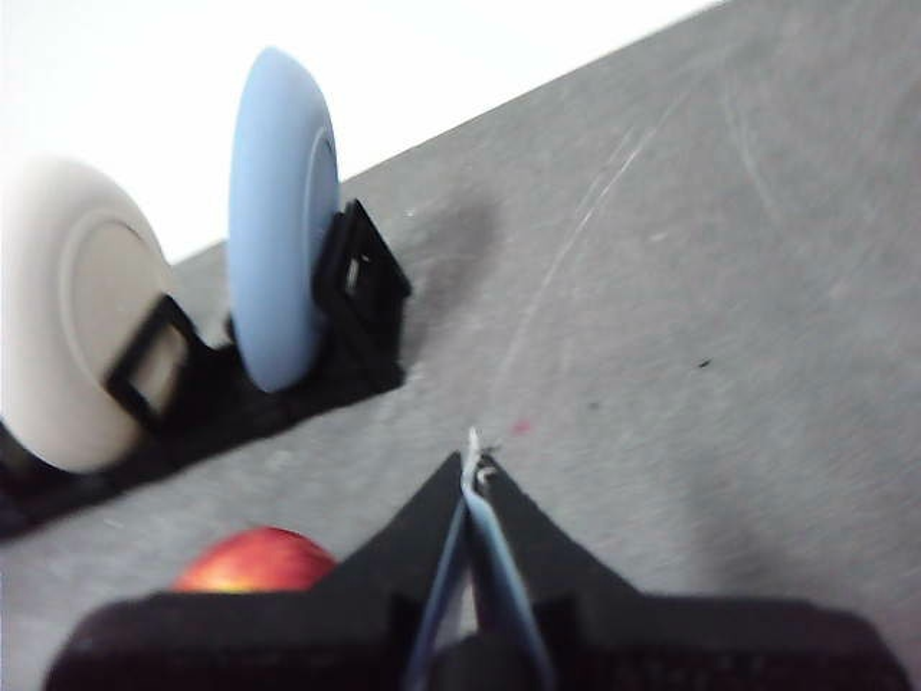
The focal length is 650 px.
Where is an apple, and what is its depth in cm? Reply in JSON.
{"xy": [266, 557], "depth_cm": 23.2}
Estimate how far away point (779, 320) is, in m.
0.293
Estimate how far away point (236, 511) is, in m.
0.369
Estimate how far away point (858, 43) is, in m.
0.461
